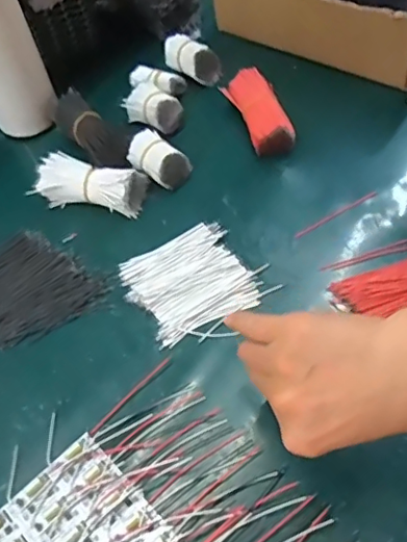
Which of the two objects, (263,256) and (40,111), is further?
(40,111)

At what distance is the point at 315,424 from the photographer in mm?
307

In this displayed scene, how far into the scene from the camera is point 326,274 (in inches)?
18.45

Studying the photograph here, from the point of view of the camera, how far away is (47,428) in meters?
0.431

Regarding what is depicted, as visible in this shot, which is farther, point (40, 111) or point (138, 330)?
point (40, 111)

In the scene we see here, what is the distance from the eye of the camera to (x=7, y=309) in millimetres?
481

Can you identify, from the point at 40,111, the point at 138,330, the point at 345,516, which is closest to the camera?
the point at 345,516

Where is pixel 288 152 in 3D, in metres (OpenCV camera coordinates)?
(0.077, -0.106, 0.532)

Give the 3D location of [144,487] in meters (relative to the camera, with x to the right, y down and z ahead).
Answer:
(-0.041, 0.149, 0.398)

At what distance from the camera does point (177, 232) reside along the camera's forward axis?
51.2cm

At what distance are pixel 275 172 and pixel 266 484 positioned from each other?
26.8 cm

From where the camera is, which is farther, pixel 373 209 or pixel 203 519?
pixel 373 209

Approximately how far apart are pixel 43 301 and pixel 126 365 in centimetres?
9.3

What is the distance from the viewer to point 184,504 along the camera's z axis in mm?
389

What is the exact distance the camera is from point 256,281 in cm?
47.3

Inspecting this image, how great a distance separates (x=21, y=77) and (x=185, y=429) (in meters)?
0.340

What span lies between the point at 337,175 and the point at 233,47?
0.194 m

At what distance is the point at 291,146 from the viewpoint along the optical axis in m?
0.533

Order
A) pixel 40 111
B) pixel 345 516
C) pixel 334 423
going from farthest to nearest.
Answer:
pixel 40 111, pixel 345 516, pixel 334 423

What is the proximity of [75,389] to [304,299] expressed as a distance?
0.191 meters

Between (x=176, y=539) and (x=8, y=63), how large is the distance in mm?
409

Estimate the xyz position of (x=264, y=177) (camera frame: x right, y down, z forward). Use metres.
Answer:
(0.055, -0.082, 0.522)

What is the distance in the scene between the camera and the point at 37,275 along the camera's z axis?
1.635ft
